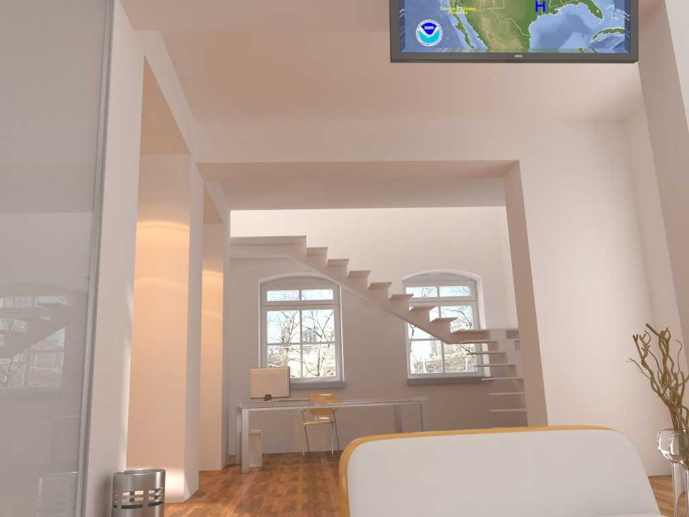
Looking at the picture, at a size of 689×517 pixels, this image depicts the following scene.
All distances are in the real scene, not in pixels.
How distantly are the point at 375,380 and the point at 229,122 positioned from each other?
16.3 feet

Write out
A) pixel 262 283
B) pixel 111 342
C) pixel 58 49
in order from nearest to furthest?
pixel 58 49, pixel 111 342, pixel 262 283

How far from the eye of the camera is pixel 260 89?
203 inches

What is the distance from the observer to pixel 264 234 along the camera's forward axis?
31.6 feet

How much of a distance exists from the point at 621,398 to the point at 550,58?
347 centimetres

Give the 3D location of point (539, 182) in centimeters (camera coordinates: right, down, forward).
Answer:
(191, -74, 584)

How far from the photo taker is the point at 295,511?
4.23 m

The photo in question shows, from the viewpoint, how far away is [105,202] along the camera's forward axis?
304 cm

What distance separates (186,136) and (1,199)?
3.33m

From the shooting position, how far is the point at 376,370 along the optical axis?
9.24m

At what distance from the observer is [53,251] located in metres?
2.44

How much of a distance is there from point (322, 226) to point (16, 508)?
7789 millimetres

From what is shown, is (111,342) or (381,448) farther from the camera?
(111,342)

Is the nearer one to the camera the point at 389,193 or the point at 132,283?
the point at 132,283

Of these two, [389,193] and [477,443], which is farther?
[389,193]

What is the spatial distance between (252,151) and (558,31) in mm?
3199

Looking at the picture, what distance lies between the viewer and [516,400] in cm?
927

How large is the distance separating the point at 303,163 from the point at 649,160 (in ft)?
10.7

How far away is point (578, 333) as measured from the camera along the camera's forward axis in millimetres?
5527

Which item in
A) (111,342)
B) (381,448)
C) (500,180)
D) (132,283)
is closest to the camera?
(381,448)

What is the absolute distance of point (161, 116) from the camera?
4730mm

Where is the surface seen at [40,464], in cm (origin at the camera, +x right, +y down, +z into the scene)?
(-116, 79, 228)

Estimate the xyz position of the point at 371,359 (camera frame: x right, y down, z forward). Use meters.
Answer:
(0.42, 1.57, 9.27)
